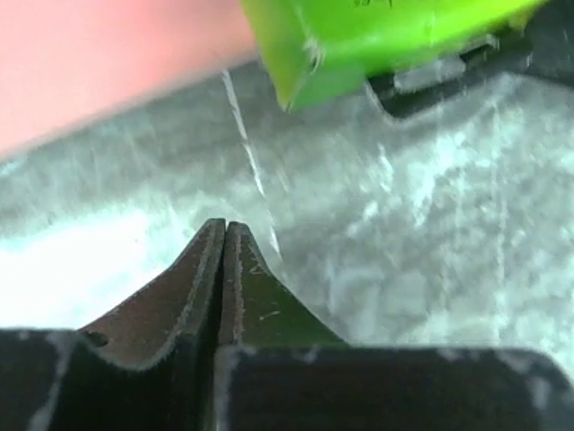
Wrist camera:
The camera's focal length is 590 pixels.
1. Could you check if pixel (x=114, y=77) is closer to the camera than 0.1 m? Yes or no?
no
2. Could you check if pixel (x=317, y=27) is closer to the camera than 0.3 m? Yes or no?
yes
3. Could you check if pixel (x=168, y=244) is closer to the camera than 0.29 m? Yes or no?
yes
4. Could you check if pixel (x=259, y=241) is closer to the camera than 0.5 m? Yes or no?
yes
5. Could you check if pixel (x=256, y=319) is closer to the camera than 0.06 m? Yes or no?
no
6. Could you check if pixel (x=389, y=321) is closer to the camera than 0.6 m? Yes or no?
yes
